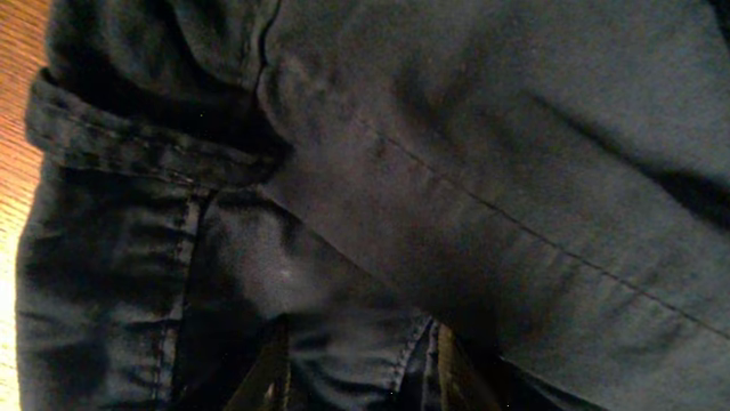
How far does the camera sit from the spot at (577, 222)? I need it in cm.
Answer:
9.1
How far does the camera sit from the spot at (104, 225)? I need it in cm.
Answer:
9.5
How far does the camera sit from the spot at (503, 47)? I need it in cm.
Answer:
9.0
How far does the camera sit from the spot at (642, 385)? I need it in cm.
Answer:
9.5
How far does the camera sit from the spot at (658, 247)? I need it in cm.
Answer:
9.2
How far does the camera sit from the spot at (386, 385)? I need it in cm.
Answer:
9.7
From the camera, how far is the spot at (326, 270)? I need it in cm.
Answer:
9.5
